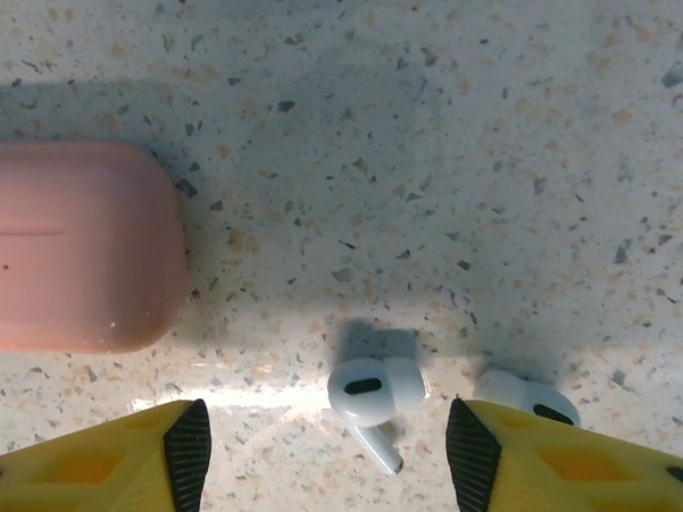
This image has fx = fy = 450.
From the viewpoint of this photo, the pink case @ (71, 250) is 8.2 centimetres away.
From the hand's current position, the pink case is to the left.
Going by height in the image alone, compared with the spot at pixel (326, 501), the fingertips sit higher.
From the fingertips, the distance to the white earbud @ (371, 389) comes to 1.2 centimetres.
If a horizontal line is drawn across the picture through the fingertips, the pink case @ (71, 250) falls above it.
